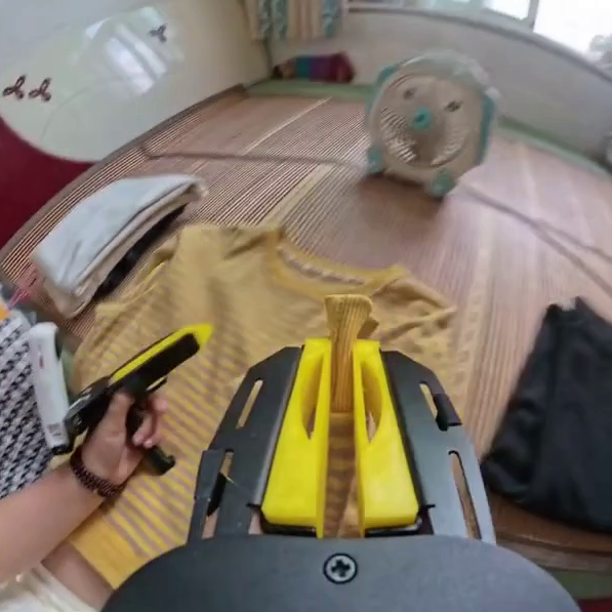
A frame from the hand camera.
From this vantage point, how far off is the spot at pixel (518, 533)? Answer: 8.6 inches
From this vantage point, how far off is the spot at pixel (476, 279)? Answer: 18.2 inches
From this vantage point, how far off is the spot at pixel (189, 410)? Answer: 14.2 inches
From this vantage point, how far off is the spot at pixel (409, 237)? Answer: 21.4 inches
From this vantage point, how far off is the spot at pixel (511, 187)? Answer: 26.0 inches
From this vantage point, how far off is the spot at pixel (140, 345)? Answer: 16.6 inches
